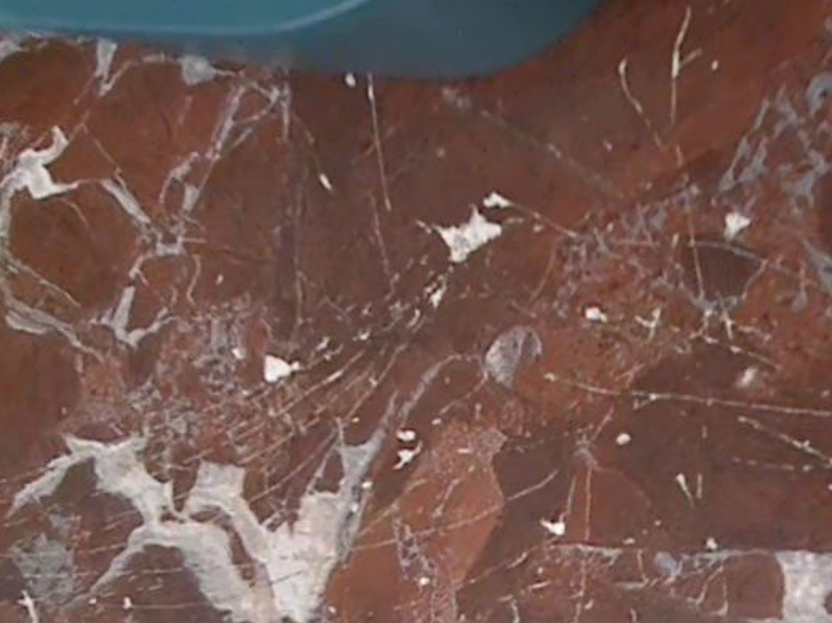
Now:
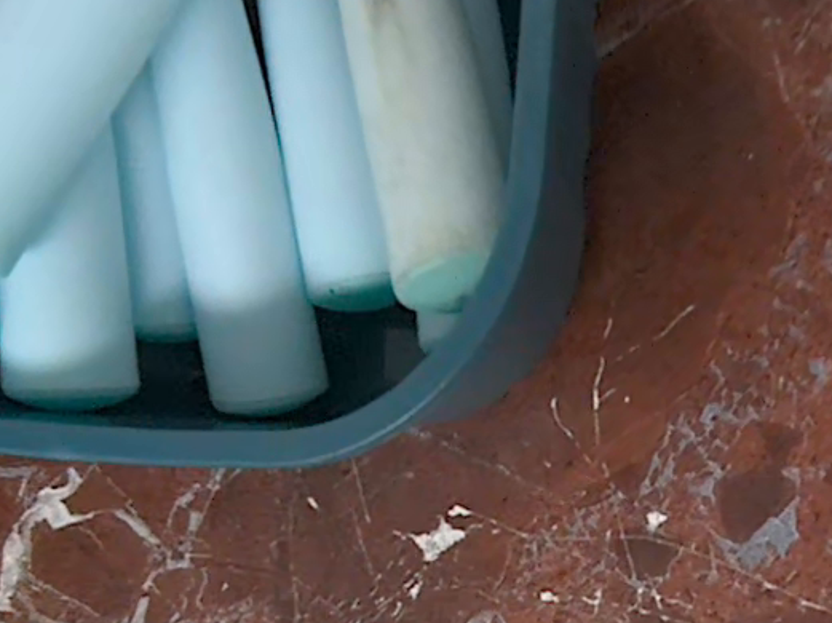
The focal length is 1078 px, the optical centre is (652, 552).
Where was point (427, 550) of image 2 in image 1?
[454, 247]
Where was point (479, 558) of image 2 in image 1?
[516, 261]
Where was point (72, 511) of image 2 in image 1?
[55, 179]
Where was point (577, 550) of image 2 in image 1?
[634, 257]
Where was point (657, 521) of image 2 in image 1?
[737, 225]
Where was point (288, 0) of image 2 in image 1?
out of view
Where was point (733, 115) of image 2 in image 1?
out of view
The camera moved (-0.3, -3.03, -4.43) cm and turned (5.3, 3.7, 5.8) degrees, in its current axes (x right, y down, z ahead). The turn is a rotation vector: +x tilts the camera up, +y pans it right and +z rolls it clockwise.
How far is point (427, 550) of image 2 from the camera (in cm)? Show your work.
In image 1: (454, 247)
Lens distortion: small, but non-square pixels can throw off triangulation
Depth by eye ≈ 25.4 cm
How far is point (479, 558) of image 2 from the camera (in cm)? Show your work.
In image 1: (516, 261)
Lens distortion: small, but non-square pixels can throw off triangulation
Depth by eye ≈ 25.1 cm
